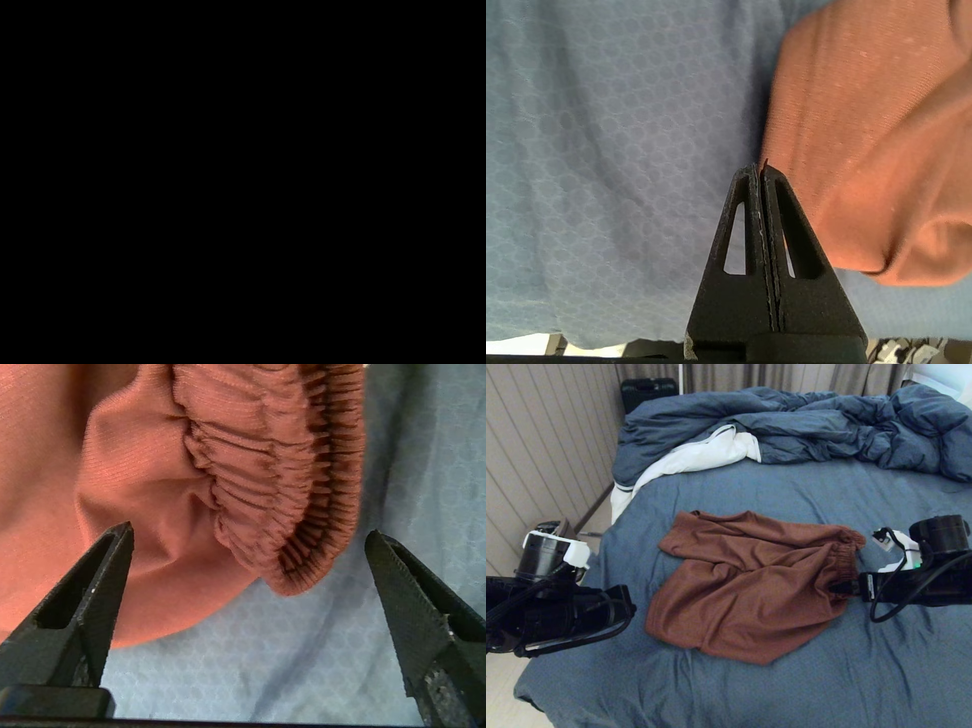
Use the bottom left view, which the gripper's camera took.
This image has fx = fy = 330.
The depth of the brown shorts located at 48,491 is 14 centimeters.
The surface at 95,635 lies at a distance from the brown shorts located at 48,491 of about 9 centimeters.
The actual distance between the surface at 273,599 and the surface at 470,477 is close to 9 centimeters.
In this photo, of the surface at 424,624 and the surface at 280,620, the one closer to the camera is the surface at 424,624.
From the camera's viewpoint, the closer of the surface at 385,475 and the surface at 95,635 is the surface at 95,635.
